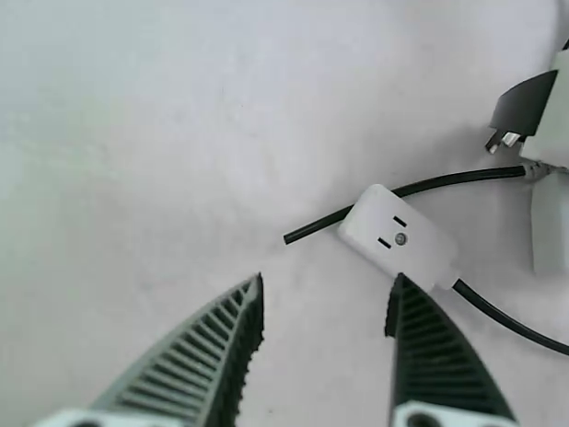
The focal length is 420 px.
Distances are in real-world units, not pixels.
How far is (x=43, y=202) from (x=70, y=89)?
56 millimetres

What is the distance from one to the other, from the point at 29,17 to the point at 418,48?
0.631 ft

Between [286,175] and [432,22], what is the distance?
0.102 metres

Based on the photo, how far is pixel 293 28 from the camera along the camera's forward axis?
0.204 meters

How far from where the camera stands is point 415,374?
9.3cm

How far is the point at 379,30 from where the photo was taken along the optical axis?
202 millimetres

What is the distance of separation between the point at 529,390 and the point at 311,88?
0.540 feet

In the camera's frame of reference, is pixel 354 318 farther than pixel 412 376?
Yes

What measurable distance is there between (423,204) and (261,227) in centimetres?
7.4

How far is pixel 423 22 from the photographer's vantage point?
201 mm

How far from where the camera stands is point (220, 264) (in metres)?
0.186

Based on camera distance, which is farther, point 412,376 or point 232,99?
point 232,99

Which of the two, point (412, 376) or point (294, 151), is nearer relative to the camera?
point (412, 376)

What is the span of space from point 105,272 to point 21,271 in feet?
0.121

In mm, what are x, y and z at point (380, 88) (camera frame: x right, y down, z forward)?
(46, -59, 200)

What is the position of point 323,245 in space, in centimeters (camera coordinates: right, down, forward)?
(1.8, 1.4, 18.8)

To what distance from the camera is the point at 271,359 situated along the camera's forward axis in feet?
0.589

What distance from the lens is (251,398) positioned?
0.578 ft

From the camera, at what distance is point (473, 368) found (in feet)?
0.305

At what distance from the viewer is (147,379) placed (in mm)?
91

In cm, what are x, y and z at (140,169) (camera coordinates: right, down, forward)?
(-6.7, -2.0, 19.3)
